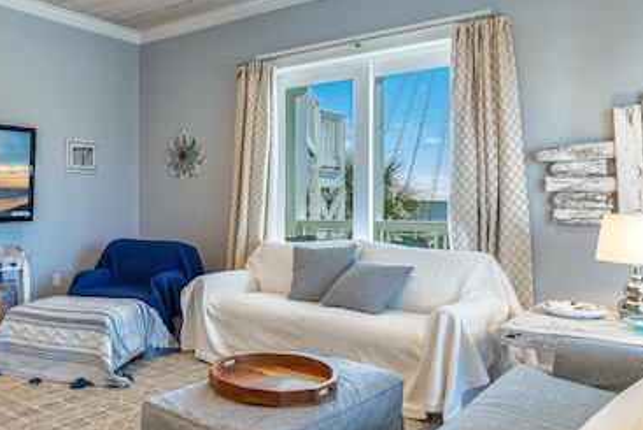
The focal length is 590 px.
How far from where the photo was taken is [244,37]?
5.04m

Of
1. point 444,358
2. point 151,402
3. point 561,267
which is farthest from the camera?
point 561,267

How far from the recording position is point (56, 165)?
4905 mm

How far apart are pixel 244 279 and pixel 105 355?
127cm

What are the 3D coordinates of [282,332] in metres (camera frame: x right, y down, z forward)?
(-0.25, 0.75, 3.71)

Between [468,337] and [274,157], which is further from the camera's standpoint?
[274,157]

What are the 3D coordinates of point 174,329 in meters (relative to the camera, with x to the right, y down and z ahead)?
(-1.13, 0.87, 4.37)

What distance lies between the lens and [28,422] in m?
2.79

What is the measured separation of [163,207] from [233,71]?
1.46m

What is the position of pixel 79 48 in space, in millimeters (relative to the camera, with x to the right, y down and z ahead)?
(-2196, -1514, 5116)

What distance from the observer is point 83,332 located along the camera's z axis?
344cm

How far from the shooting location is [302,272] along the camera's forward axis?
4077 mm

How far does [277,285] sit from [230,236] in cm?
78

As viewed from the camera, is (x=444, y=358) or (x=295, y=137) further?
(x=295, y=137)

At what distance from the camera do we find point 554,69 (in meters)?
3.76

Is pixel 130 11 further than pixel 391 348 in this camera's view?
Yes

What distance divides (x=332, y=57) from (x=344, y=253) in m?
1.55

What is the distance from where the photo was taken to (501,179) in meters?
3.85

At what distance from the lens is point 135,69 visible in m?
5.66

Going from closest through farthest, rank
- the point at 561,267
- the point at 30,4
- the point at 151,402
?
1. the point at 151,402
2. the point at 561,267
3. the point at 30,4

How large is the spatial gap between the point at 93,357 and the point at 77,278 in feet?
4.13

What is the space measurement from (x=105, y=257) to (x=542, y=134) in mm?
3553

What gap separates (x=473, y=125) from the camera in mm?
3953
